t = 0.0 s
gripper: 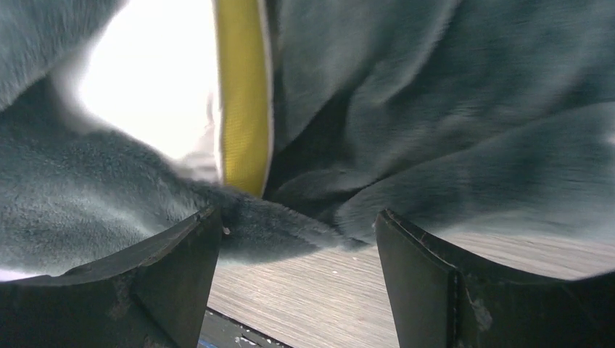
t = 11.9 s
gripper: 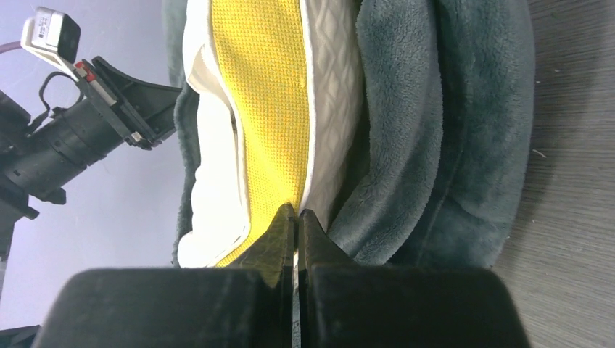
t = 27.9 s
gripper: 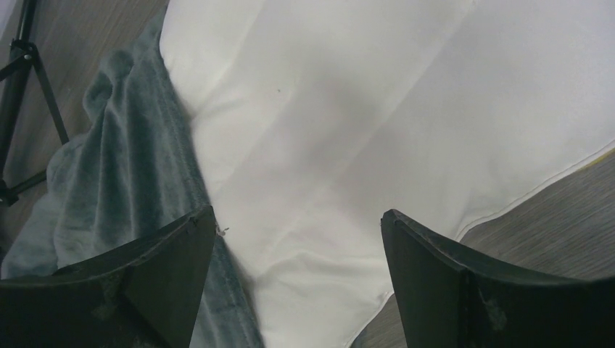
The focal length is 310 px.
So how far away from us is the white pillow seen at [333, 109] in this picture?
8.6 in

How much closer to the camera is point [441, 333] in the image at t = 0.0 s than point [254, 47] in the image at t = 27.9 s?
5.9 in

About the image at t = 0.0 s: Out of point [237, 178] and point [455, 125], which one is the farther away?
point [237, 178]

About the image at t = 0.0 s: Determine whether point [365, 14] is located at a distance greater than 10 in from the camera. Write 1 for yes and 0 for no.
0

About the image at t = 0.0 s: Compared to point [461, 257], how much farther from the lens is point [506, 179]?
2.0 in

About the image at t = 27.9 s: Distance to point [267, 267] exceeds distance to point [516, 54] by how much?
3.3 in

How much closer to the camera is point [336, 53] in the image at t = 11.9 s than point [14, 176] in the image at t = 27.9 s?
14.4 in

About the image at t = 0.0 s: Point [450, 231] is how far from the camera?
6.4 in

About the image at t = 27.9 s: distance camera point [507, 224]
11.3 in

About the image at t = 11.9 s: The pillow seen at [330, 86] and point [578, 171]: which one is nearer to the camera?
the pillow seen at [330, 86]

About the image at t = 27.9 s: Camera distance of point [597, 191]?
10.2 in

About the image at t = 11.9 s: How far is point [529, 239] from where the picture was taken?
9.4 in

